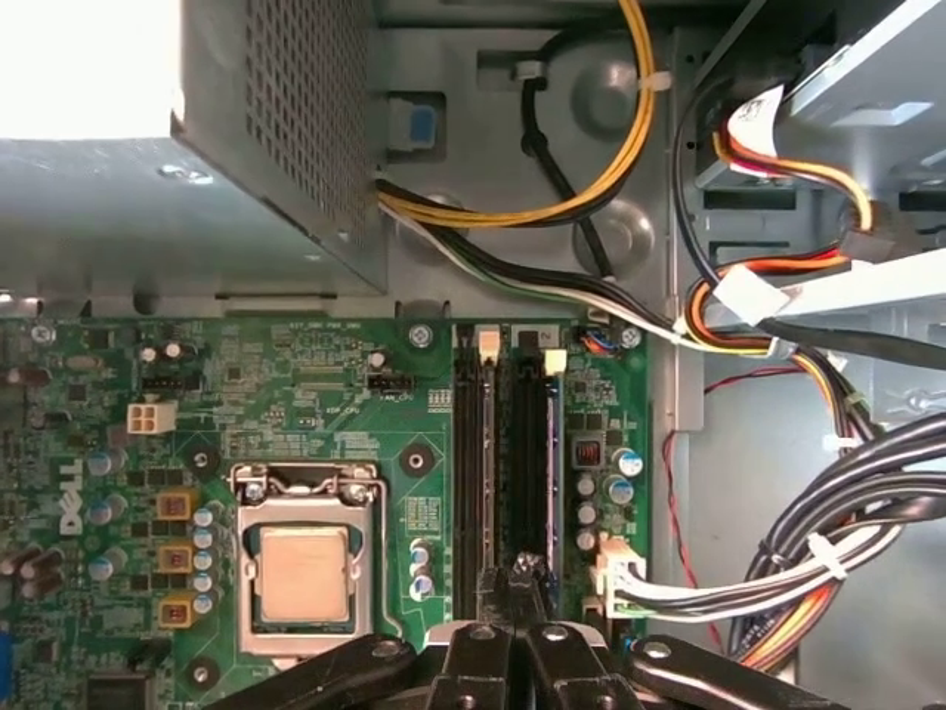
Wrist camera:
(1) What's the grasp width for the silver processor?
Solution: 3.1 centimeters
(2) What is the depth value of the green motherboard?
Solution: 20.0 centimeters
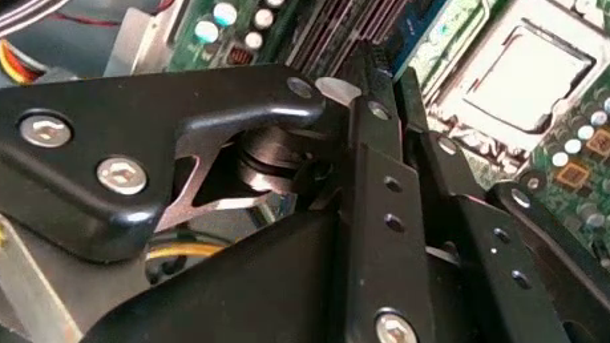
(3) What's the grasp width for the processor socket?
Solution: 5.5 centimeters
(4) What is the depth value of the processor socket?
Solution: 19.1 centimeters
